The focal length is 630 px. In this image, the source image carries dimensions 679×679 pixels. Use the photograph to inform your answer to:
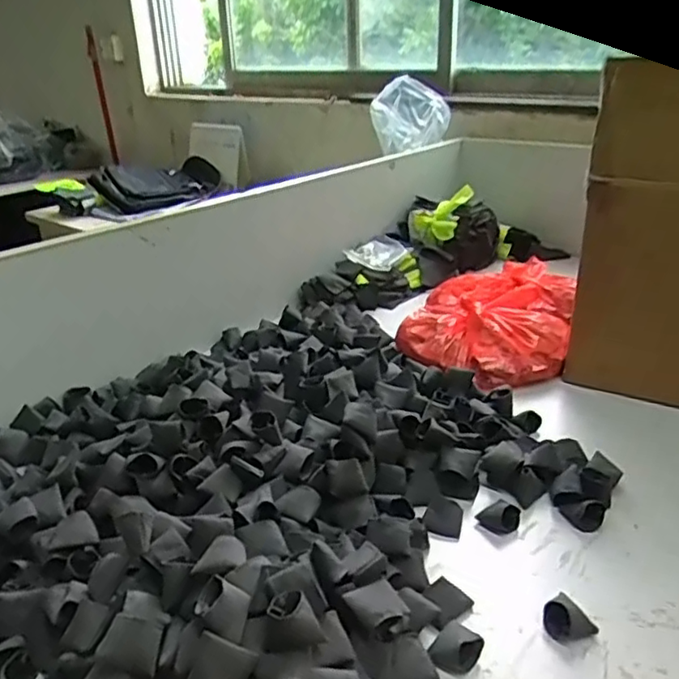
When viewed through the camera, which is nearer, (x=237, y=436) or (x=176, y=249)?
(x=237, y=436)

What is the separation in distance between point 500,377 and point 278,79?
4.509 ft

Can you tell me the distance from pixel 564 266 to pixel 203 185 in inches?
48.44

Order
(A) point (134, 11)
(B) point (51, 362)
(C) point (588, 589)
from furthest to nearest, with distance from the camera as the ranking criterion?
(A) point (134, 11) > (B) point (51, 362) > (C) point (588, 589)

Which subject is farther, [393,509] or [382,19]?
[382,19]

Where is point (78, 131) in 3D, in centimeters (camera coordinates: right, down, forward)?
(-109.2, -86.8, 261.9)

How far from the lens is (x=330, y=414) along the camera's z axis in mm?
749

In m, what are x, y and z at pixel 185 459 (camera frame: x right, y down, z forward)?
(-0.167, 0.131, 0.681)

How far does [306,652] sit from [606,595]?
0.996 feet

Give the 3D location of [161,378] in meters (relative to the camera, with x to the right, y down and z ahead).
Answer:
(-0.252, 0.056, 0.889)

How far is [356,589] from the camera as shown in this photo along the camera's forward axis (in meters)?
0.50

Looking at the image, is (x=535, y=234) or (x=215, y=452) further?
(x=535, y=234)

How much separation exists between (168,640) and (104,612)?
69 millimetres

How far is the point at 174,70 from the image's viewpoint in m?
2.36

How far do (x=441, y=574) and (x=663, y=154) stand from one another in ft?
1.58

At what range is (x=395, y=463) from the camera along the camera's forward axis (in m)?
0.71

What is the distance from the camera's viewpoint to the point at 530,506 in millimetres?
689

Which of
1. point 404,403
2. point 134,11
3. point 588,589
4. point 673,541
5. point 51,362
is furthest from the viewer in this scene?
point 134,11

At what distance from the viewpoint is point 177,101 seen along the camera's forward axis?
226.3 centimetres

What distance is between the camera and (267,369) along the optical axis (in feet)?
2.70

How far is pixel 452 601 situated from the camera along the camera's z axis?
572mm

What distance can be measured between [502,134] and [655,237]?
1.834ft

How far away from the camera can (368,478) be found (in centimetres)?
67.8
